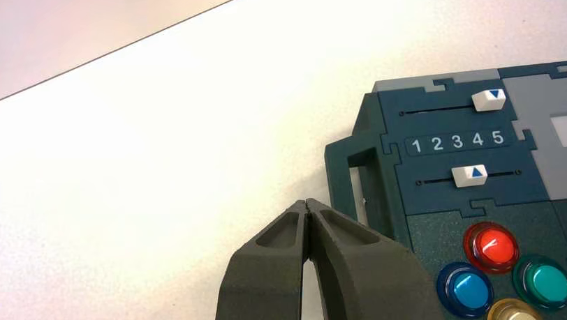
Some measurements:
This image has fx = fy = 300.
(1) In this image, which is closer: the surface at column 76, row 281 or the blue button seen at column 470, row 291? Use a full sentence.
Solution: In this photo, of the surface at column 76, row 281 and the blue button seen at column 470, row 291, the one closer to the camera is the blue button seen at column 470, row 291.
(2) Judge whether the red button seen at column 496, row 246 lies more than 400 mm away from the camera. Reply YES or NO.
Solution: NO.
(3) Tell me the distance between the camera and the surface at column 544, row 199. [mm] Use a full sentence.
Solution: From where the picture was taken, the surface at column 544, row 199 is about 204 mm away.
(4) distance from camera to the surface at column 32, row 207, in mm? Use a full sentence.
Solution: The surface at column 32, row 207 has a depth from the camera of 318 mm.
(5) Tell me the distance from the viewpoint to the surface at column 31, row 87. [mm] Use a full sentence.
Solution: The camera depth at the surface at column 31, row 87 is 376 mm.
